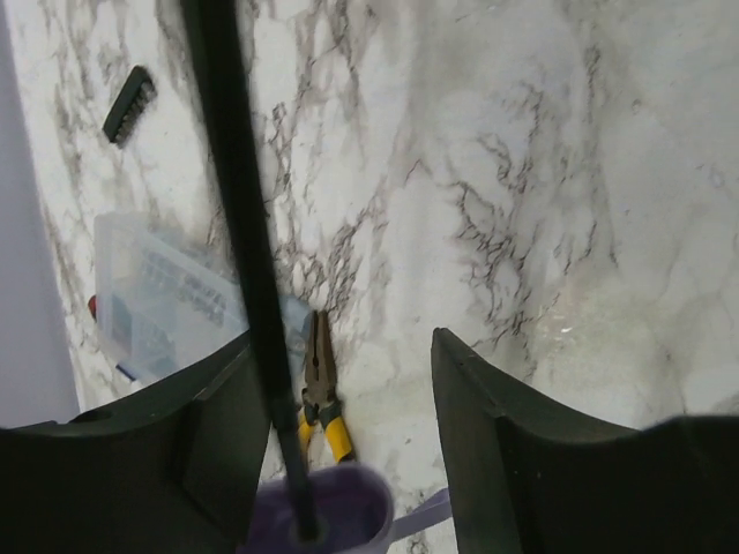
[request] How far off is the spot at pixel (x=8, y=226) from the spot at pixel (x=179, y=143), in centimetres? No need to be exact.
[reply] about 28 centimetres
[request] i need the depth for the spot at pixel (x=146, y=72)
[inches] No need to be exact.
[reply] about 14 inches
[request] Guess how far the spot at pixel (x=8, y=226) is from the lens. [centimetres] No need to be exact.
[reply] about 49 centimetres
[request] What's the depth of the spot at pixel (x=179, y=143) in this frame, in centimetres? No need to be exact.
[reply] about 35 centimetres
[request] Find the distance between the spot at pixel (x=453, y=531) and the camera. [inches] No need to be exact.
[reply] about 12 inches
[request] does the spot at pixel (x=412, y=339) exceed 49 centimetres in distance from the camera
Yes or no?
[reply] no
